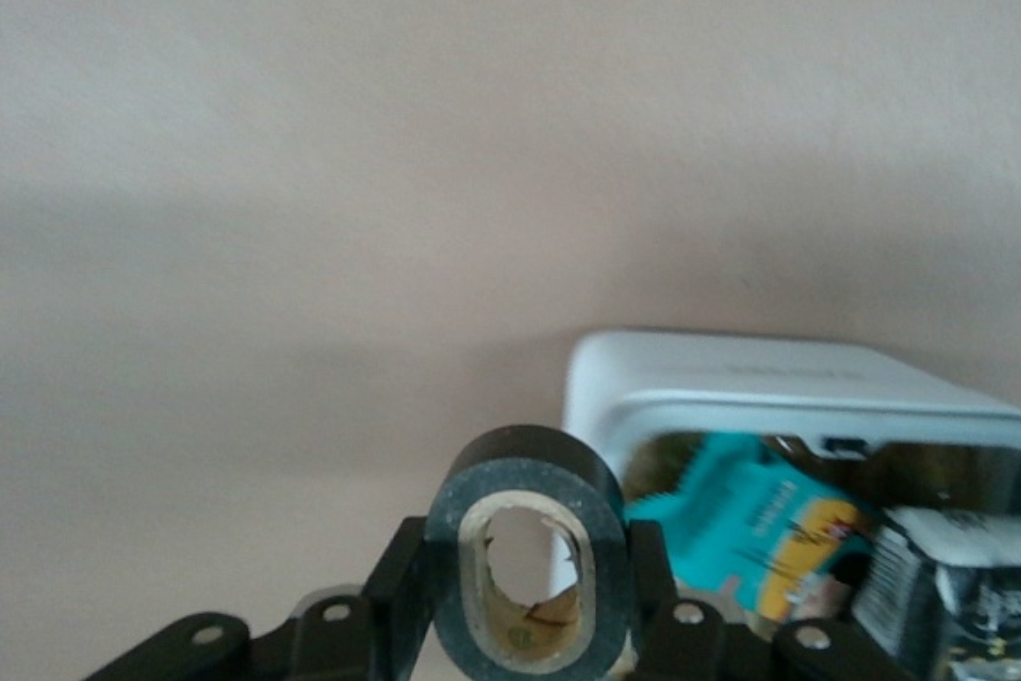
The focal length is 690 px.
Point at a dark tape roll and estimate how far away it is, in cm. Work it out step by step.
Position in the image: (534, 453)
Edges: (431, 571), (627, 551)
Apparent span = sqrt((627 - 431)^2 + (571 - 551)^2) = 197 px
True span: about 4.2 cm
Distance = focal length * true span / apparent span = 690 * 4.2 / 197 = 14.7 cm
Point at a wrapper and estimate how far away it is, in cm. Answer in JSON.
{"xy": [972, 609], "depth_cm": 18.3}
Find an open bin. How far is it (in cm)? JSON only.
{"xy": [708, 378], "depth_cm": 20.5}
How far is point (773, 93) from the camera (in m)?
0.287
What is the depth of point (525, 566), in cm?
32.5
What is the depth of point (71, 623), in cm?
31.5
